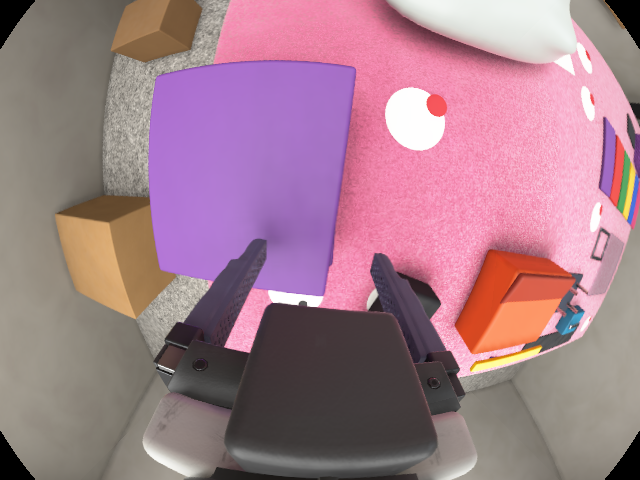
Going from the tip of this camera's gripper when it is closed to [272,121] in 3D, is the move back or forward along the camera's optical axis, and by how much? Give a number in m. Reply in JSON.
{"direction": "back", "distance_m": 0.020}

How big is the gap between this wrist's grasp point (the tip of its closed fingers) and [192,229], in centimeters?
11.7

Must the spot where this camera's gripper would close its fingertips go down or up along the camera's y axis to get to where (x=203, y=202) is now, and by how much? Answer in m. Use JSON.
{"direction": "up", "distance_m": 0.044}

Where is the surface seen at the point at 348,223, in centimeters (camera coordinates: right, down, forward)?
(4.0, -2.3, 31.2)

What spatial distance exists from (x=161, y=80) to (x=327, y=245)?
215mm

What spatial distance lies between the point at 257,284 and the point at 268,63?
18.9cm

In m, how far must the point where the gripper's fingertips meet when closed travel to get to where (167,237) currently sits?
0.149

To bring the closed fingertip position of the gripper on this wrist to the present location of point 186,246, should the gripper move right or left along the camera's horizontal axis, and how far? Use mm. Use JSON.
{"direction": "left", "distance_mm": 126}

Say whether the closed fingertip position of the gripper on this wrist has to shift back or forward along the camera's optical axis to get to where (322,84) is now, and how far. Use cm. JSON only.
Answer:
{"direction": "back", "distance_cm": 3.1}

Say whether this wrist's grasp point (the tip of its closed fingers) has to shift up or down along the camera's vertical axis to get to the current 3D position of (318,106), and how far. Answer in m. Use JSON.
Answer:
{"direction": "up", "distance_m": 0.109}

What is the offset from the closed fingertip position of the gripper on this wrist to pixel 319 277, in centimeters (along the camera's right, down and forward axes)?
(0.0, 2.1, 2.7)

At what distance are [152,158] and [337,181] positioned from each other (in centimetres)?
16.9

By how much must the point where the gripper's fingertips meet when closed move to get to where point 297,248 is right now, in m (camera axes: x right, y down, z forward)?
(-0.018, -0.005, 0.017)

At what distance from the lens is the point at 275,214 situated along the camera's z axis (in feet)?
0.572

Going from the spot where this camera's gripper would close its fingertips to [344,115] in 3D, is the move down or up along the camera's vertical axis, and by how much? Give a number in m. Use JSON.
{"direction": "up", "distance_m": 0.103}

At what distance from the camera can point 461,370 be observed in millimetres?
457

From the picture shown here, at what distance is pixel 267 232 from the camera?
0.591ft

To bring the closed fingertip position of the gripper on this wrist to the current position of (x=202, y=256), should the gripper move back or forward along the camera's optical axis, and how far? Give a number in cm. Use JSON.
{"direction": "forward", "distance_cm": 2.2}

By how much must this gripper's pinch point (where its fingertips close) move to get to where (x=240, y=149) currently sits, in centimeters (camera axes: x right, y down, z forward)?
(-6.1, -8.2, -1.3)

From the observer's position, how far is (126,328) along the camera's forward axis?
129.2 cm
